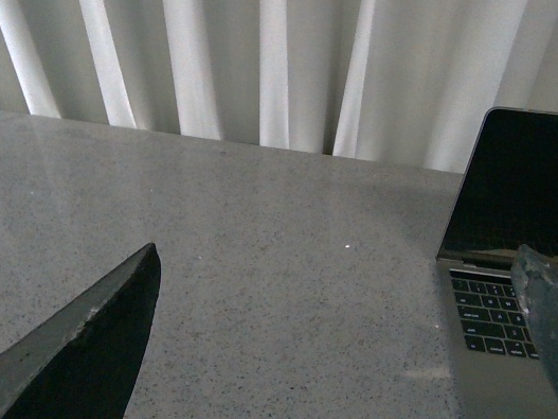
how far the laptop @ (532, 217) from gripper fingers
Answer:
Approximately 0.422 meters
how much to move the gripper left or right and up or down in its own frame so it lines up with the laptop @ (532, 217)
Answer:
Right by 0.245 meters and down by 0.195 meters
